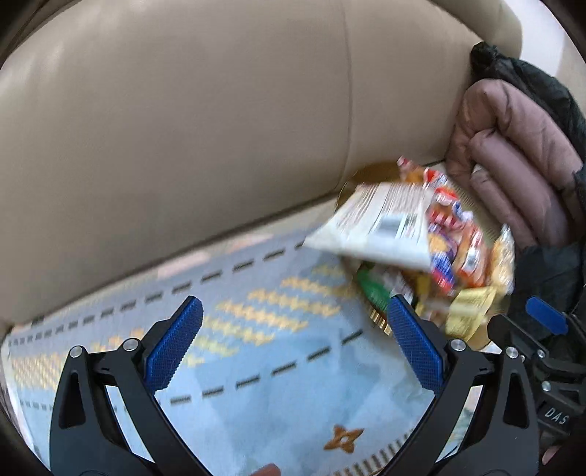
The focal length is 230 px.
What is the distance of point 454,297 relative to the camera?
7.22 inches

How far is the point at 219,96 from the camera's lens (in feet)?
0.515

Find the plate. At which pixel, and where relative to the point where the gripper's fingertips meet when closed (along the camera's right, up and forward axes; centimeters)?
[366, 176], offset (10.2, 12.1, 15.6)

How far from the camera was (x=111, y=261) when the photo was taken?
0.218 metres

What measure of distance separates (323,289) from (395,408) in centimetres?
17.4

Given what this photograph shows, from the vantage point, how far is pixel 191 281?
0.841ft

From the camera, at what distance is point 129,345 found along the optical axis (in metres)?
0.060

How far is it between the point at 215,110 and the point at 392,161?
251 mm

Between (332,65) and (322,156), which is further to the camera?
(322,156)

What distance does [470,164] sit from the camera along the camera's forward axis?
0.315m

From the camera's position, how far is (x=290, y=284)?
0.866 ft

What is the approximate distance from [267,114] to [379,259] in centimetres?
16.1

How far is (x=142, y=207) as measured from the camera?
0.197 m

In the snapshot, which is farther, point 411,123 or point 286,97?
point 411,123

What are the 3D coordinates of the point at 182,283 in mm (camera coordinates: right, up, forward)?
(-136, -54, 254)

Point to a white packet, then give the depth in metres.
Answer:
(377, 223), 0.179 metres

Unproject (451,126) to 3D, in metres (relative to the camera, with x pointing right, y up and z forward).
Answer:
(0.306, 0.218, 0.310)

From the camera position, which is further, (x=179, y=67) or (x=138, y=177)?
(x=138, y=177)

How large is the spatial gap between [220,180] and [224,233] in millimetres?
85
